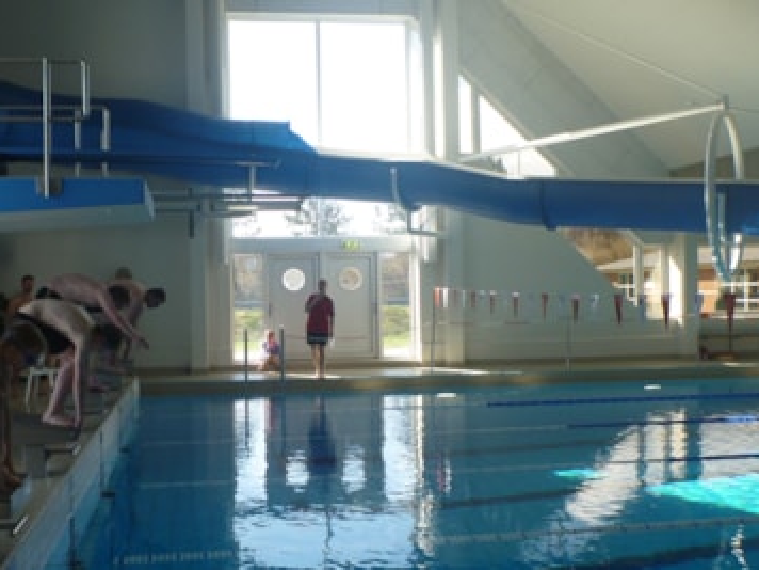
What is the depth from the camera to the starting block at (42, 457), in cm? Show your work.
Edges: (23, 452), (80, 448)
Real size parallel to the image plane ≈ 33.0 cm
Size in pixels = √((80 - 23)² + (452 - 448)²) = 57 px
Focal length ≈ 860 px
Depth = focal length · real size / size in pixels = 860 · 33.0 / 57 = 497.9 cm
